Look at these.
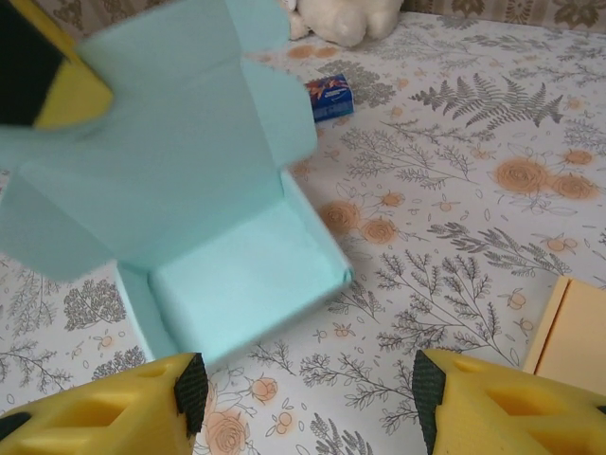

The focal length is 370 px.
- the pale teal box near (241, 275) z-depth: 30.9 centimeters
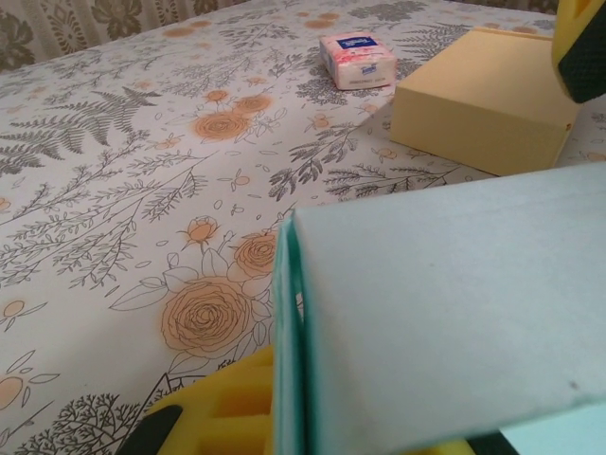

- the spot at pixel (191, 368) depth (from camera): 14.4 centimeters
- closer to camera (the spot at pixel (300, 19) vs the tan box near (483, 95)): the tan box near (483, 95)
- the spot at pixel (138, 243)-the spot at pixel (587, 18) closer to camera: the spot at pixel (587, 18)
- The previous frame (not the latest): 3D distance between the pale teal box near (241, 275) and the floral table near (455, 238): 18.2 centimeters
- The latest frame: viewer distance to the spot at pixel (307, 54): 40.0 centimeters
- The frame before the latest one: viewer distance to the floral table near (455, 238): 31.1 centimeters
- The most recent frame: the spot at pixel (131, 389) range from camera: 13.8 centimeters
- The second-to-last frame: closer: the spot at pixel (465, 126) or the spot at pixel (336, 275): the spot at pixel (336, 275)
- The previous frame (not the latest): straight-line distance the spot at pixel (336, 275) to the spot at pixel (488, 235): 13.2 centimeters
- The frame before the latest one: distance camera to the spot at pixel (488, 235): 30.7 centimeters
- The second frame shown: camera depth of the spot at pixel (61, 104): 32.0 centimeters
